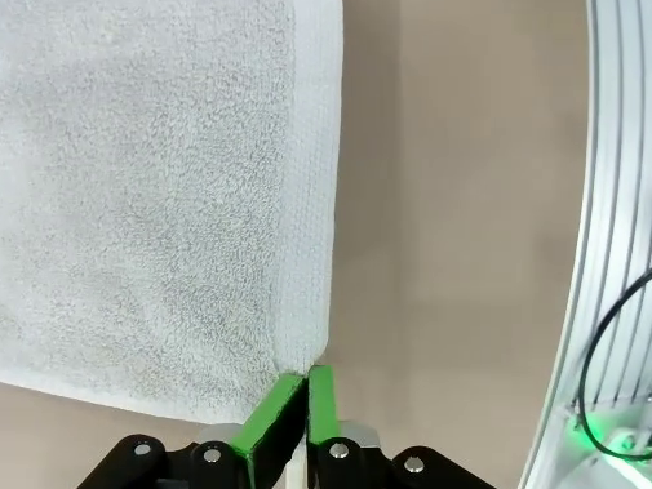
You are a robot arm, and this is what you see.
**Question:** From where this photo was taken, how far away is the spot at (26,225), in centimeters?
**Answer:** 17.6 centimeters

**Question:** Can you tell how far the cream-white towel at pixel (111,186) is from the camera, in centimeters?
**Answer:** 17.6 centimeters

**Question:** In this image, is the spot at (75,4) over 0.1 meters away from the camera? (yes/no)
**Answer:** yes

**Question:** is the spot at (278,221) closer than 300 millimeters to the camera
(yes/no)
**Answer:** yes

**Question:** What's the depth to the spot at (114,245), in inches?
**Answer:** 7.1 inches

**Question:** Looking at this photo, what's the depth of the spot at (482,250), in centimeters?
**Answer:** 21.2 centimeters

